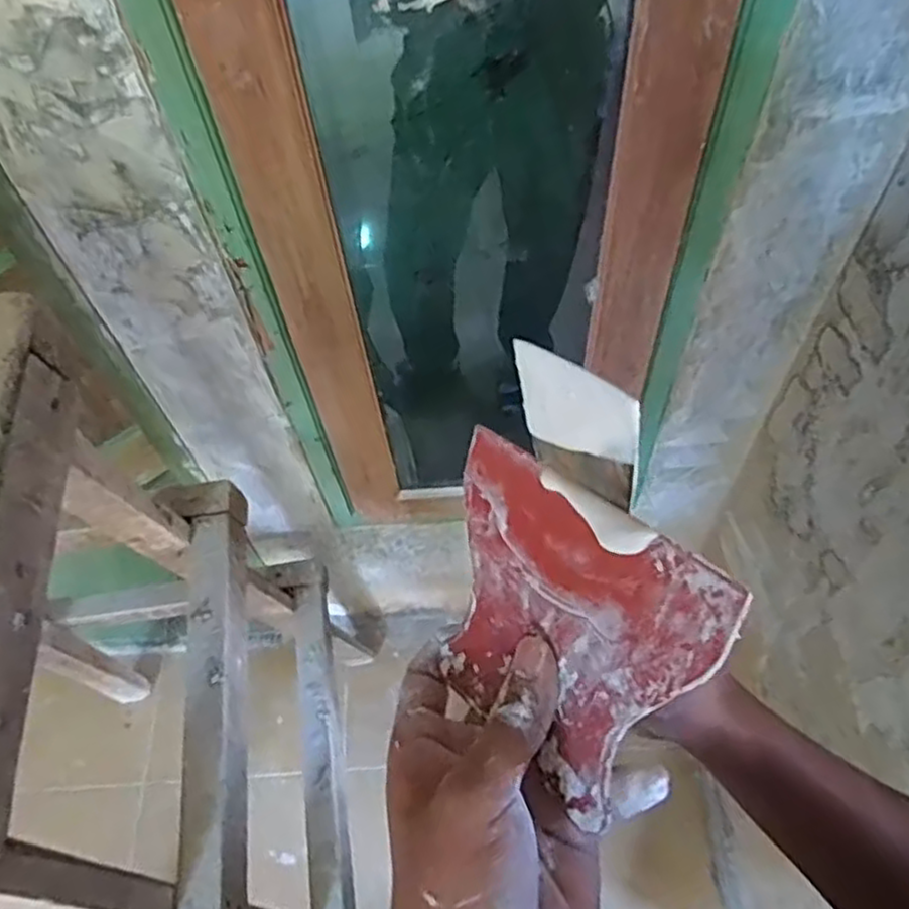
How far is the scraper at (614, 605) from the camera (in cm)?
24.8
